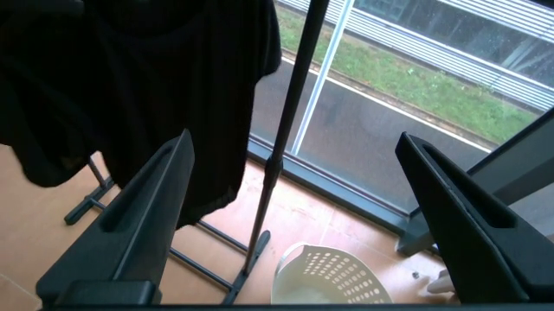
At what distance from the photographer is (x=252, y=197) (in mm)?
1437

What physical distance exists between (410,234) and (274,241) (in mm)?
670

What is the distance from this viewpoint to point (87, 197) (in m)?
1.222

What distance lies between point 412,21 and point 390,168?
0.701m

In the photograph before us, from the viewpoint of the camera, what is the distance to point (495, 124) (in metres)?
0.972

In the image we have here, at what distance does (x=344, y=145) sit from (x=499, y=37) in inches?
29.25

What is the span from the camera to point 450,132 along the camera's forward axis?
3.532ft

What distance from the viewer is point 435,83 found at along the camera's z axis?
0.965m

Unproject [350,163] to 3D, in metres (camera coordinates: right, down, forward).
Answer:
(0.375, 0.019, 1.478)

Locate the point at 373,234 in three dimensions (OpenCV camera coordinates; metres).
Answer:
(0.502, 0.394, 1.490)

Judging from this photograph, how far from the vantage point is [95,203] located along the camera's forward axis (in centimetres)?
121.3

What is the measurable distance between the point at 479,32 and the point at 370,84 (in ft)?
1.183

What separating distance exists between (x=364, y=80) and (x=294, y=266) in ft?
2.609

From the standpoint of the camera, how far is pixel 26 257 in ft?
3.441

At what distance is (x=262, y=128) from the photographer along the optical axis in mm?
1562

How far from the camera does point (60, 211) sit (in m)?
1.169

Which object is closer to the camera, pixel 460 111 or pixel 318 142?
pixel 460 111

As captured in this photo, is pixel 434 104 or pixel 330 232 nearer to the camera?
pixel 434 104

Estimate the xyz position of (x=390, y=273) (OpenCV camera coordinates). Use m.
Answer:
(0.559, 0.565, 1.402)

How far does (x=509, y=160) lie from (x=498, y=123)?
0.442ft
